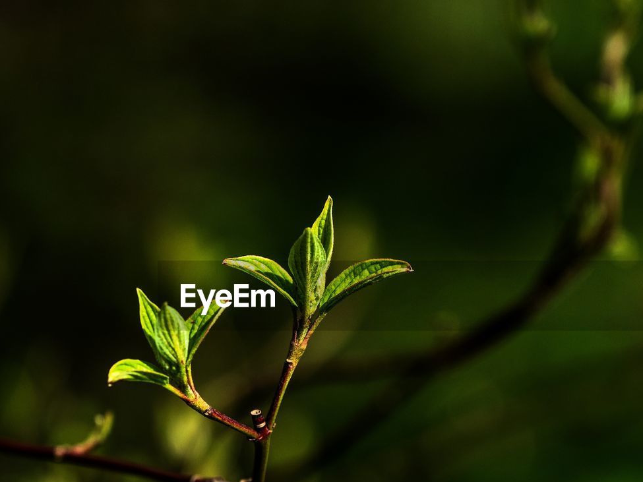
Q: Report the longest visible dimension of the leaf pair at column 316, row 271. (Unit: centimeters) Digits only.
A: 4.1
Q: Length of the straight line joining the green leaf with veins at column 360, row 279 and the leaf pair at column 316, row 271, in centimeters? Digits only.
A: 1.0
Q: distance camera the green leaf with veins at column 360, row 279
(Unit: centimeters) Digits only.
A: 24.7
